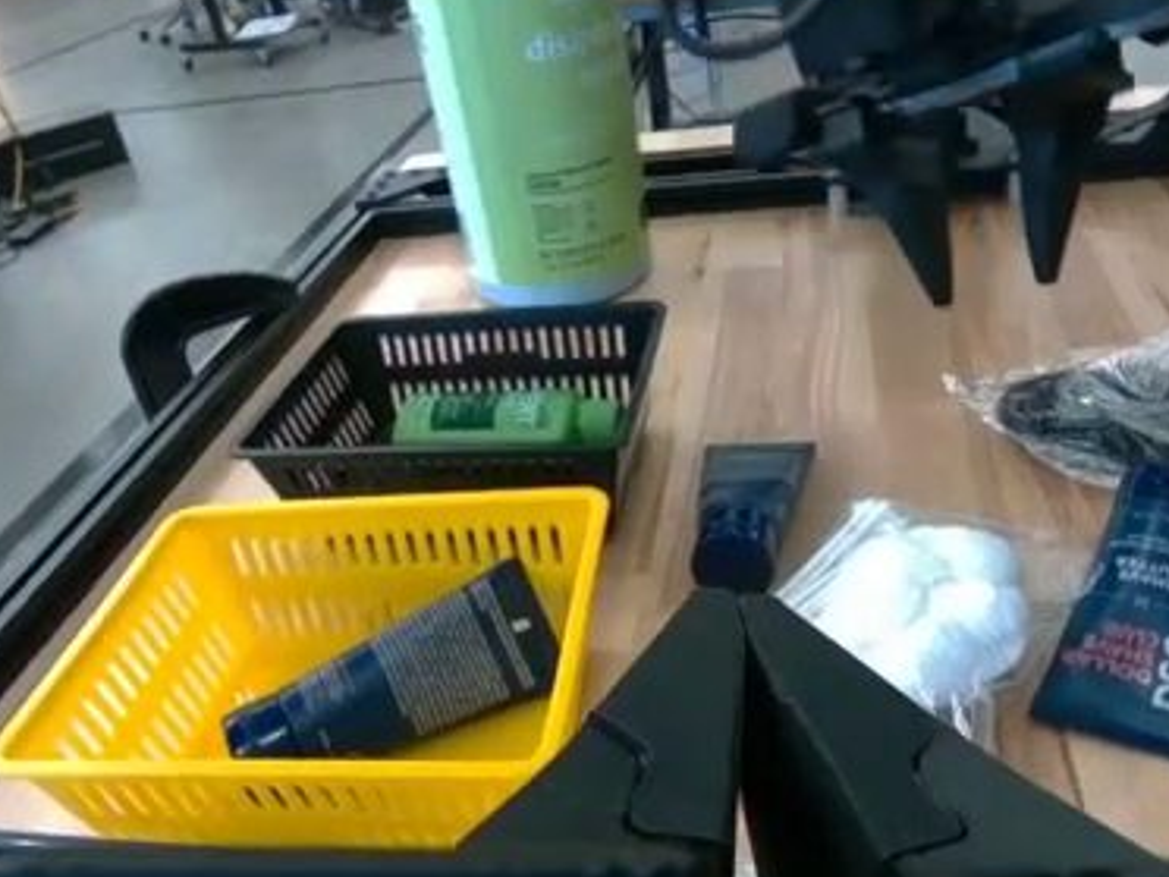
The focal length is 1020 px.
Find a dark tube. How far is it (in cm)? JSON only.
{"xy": [406, 671], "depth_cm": 31.3}
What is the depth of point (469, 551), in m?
0.338
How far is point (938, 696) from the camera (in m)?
0.291
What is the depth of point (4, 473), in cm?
228.1
